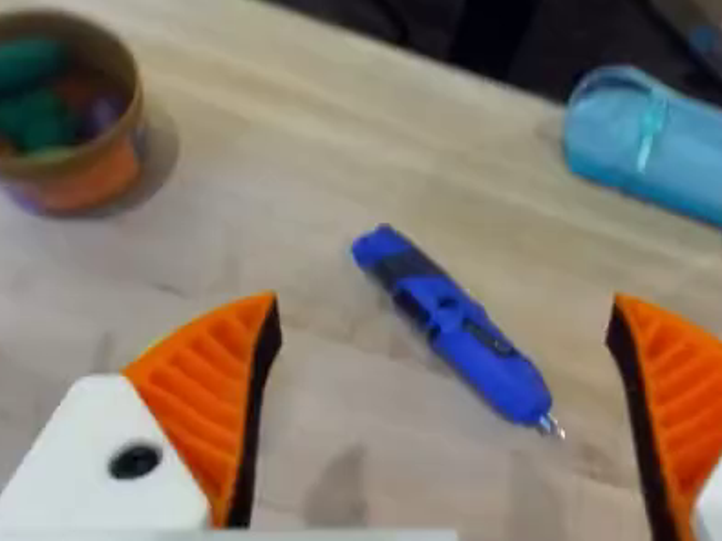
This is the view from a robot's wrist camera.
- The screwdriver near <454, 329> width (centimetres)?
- 5.0 centimetres
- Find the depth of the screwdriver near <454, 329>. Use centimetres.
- 50.6 centimetres
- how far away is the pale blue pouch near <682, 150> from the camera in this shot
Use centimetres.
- 60.7 centimetres
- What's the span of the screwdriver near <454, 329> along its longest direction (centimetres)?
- 22.6 centimetres
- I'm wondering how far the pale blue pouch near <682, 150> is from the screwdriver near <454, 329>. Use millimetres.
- 280 millimetres
